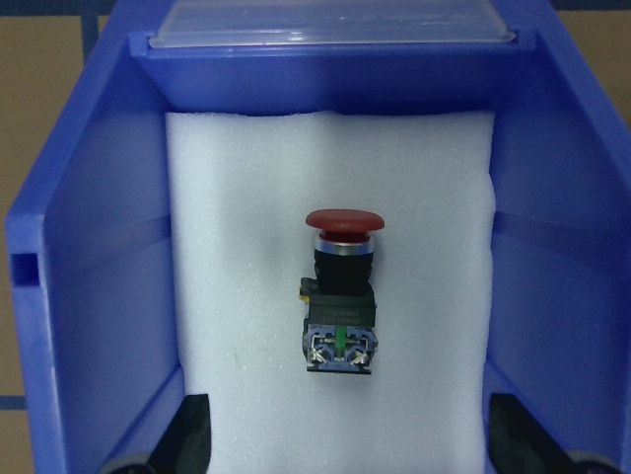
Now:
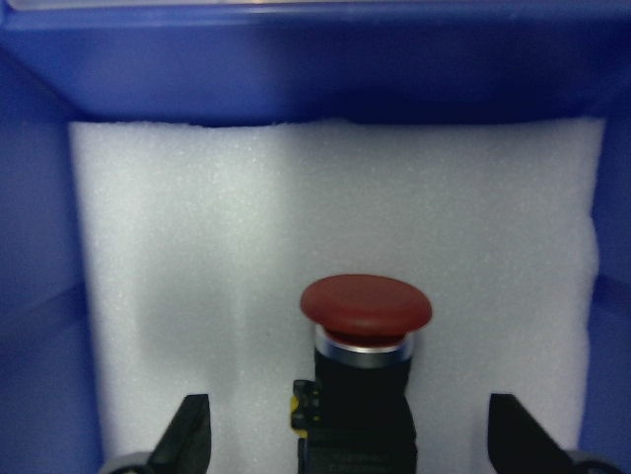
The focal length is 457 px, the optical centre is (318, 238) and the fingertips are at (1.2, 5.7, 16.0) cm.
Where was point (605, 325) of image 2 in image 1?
[502, 245]
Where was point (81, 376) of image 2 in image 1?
[166, 275]
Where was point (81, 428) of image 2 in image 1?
[164, 309]
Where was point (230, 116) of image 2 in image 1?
[264, 109]
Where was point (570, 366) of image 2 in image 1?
[480, 273]
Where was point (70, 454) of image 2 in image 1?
[156, 326]
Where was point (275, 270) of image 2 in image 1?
[290, 207]
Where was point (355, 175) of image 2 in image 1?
[340, 146]
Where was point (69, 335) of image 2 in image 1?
[160, 245]
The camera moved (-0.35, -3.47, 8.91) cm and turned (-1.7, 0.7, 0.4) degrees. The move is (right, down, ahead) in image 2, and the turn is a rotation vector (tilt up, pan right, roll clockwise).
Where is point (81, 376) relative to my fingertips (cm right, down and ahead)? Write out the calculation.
In image 1: (166, 275)
Lens distortion: small
Corrected for the turn = (166, 275) rotated by (1.7, -0.7, -0.4) degrees = (160, 263)
Shift in y = 263 - 376 = -113 px
Pixels from centre = 263 - 238 = 25 px
Depth = (focal length * move down - pixels from centre * move ahead) / shift = (457 * (-3.47) - 25 * 8.91) / (-113) = (-1585.79 - 222.75) / (-113) = -1808.54 / (-113) = 16.0 cm
Right of the camera = (x - centre x) * depth / focal length = (81 - 318) * 16.0 / 457 = -8.3 cm
Down from the camera = (y - centre y) * depth / focal length = (376 - 238) * 16.0 / 457 = 4.8 cm
From the fingertips = (right, down, depth) - fingertips = (-8.3, 4.8, 16.0) - (1.2, 5.7, 16.0) = (-9.5, -0.9, 0.0) cm
If I closed now, would that point be between the fingertips? no
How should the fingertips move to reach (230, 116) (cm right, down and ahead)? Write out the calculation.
In image 1: (264, 109)
Lens distortion: small
Corrected for the turn = (264, 109) rotated by (1.7, -0.7, -0.4) degrees = (257, 94)
Shift in x = 257 - 230 = 27 px
Pixels from centre = 257 - 318 = -61 px
Depth = (focal length * move right - pixels from centre * move ahead) / shift = (457 * (-0.35) - (-61) * 8.91) / 27 = (-159.95 - (-543.51)) / 27 = 383.56 / 27 = 14.2 cm
Right of the camera = (x - centre x) * depth / focal length = (230 - 318) * 14.2 / 457 = -2.7 cm
Down from the camera = (y - centre y) * depth / focal length = (116 - 238) * 14.2 / 457 = -3.8 cm
From the fingertips = (right, down, depth) - fingertips = (-2.7, -3.8, 14.2) - (1.2, 5.7, 16.0) = (-3.9, -9.5, -1.8) cm
If I closed now, would that point be between the fingertips? no
